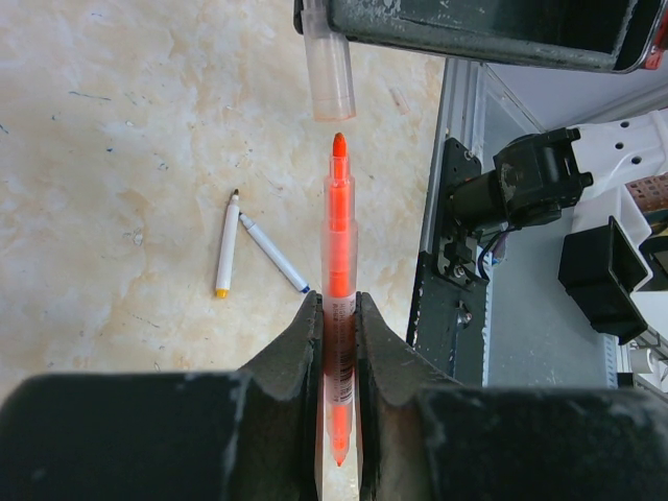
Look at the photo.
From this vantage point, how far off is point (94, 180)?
26 cm
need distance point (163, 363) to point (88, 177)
13 cm
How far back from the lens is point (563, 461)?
3 cm
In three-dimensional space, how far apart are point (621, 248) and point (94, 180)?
74 cm
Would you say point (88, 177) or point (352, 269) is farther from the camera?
point (88, 177)
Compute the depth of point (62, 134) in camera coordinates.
26 cm
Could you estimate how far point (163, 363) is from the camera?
26 cm
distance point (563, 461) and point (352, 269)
8 cm
